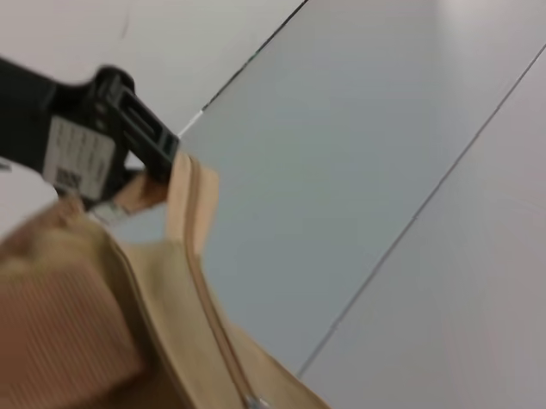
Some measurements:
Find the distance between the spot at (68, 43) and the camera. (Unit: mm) 674 millimetres.
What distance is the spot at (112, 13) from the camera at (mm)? 694 millimetres.
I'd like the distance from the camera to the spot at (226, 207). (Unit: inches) 27.8 inches.
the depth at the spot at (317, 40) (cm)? 82.2 centimetres.
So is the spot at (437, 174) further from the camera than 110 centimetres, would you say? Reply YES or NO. NO.
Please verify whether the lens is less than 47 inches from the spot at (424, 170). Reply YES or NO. YES.
